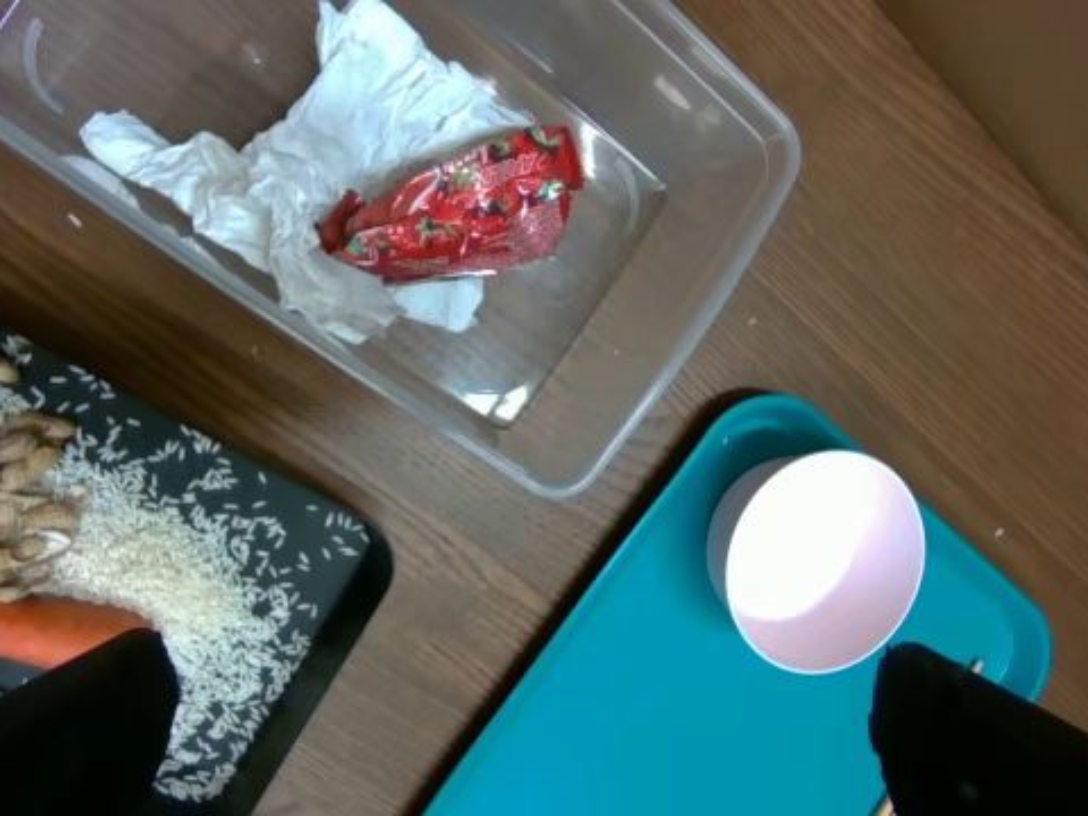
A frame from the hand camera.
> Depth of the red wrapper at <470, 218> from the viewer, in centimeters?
About 31.0 cm.
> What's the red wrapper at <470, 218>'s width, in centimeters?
About 4.7 cm.
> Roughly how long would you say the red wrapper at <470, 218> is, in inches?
About 4.5 in.
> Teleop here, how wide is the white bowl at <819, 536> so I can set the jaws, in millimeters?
About 120 mm.
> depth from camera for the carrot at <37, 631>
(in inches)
About 12.7 in.
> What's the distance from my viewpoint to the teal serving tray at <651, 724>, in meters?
About 0.425 m.
